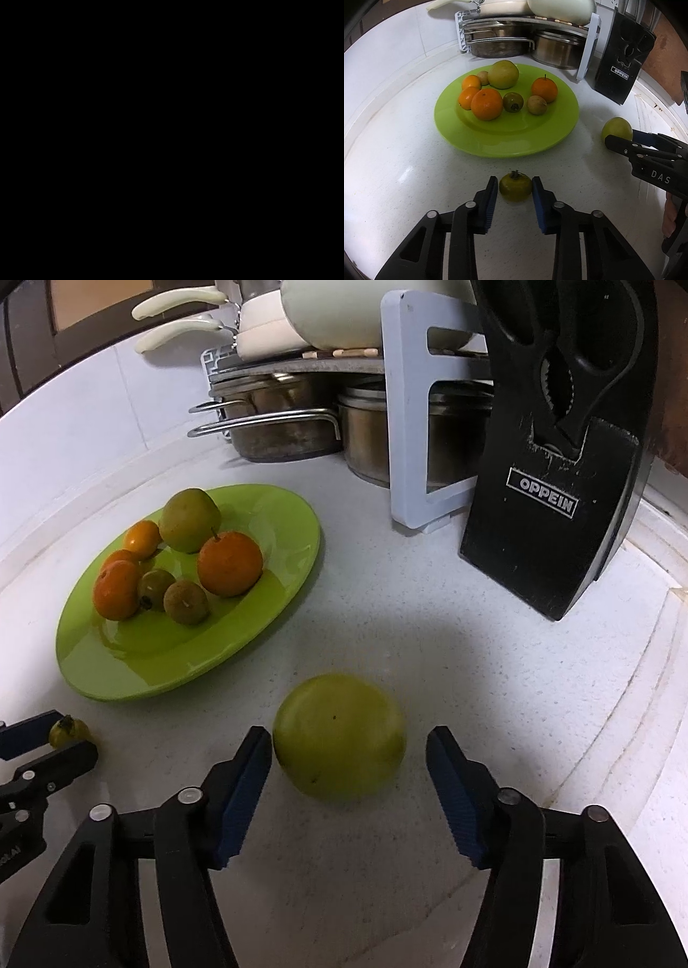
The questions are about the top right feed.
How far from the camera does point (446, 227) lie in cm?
6.2

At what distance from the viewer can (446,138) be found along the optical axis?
13.8 centimetres

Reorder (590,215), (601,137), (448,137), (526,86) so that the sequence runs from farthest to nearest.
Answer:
1. (526,86)
2. (601,137)
3. (448,137)
4. (590,215)

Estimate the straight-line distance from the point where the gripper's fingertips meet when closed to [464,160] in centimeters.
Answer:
6.2

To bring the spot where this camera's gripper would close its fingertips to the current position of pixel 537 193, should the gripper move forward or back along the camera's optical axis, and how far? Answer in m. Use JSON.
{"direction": "back", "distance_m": 0.038}

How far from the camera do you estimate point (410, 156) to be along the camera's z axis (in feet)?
0.474

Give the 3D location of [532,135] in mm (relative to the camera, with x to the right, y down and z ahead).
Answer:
(20, -11, 148)

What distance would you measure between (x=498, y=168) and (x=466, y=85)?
0.139 metres

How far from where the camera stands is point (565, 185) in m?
0.130

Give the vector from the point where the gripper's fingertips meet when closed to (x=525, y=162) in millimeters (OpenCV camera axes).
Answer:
(12, -17, 14)

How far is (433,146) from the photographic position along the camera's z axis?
0.504ft

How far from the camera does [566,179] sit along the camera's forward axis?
13.3 cm

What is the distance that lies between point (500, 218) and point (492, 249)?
0.032 meters

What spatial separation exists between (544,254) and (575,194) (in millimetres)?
70

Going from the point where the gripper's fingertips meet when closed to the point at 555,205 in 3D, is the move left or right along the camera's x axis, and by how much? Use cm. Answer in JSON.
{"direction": "right", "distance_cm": 2.6}

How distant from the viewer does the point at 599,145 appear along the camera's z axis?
15.8 cm

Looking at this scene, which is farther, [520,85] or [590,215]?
[520,85]

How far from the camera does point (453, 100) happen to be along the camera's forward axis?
18.4 centimetres

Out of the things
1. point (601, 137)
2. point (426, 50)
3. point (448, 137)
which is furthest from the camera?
point (426, 50)

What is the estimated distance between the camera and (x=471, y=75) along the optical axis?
0.616ft

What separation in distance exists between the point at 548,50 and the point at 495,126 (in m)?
0.247

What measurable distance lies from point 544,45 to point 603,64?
147mm

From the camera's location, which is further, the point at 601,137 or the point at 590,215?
the point at 601,137

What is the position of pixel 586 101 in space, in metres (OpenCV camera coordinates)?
(0.134, -0.082, 0.210)

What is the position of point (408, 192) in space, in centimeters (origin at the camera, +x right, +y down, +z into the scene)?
(-13.1, 5.7, 11.7)

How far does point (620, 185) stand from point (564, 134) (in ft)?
0.342

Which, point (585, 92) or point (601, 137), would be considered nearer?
point (601, 137)
